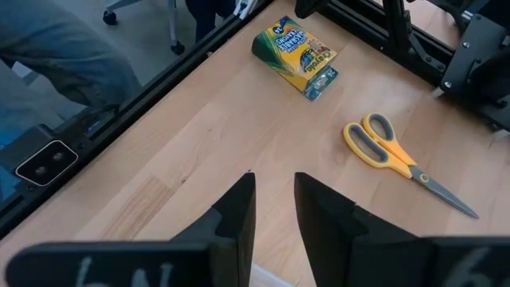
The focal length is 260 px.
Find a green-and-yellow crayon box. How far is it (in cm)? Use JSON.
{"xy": [285, 46], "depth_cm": 34.9}
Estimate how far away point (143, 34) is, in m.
1.266
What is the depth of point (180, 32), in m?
1.302
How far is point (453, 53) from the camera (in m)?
0.410
